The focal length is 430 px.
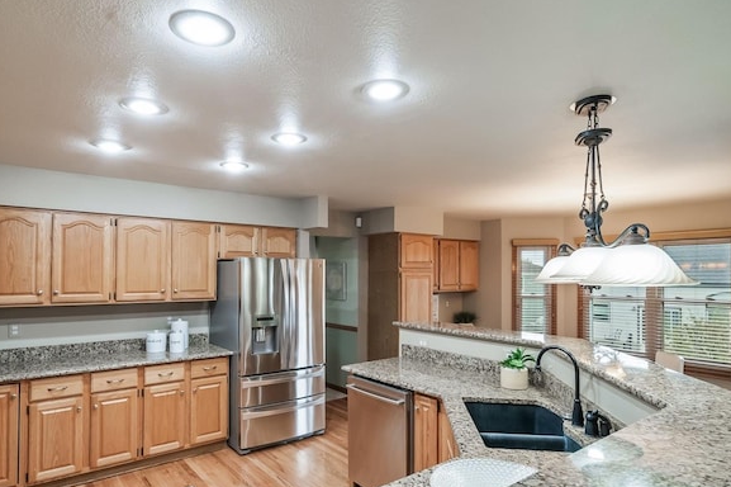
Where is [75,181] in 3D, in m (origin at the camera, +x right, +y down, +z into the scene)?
(-2.36, -0.50, 3.45)

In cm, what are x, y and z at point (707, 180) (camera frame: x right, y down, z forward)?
(291, -53, 383)

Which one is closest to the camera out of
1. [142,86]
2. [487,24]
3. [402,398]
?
[487,24]

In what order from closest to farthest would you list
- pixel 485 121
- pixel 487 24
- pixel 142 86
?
pixel 487 24, pixel 142 86, pixel 485 121

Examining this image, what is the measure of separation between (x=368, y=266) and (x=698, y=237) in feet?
12.6

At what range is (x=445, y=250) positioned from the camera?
20.7 feet

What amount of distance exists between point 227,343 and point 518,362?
8.65ft

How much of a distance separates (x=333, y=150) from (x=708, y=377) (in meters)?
5.03

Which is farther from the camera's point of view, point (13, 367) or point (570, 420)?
point (13, 367)

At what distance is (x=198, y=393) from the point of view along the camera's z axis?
3.80 m

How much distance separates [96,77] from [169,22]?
620 millimetres

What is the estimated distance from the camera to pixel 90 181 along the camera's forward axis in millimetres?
3526

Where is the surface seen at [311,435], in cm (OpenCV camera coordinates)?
(-55, 192, 429)

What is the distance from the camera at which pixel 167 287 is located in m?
3.88

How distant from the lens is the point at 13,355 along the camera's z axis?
3.36 m

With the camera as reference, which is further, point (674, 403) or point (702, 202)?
point (702, 202)

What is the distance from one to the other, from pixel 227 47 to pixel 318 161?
1.62 metres

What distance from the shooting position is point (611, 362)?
2.17 metres

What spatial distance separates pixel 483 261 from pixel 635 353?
88.5 inches

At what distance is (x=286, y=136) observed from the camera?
8.26 ft

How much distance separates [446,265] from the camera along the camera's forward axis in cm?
633

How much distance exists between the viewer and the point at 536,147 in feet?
9.12

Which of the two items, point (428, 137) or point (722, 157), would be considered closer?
point (428, 137)
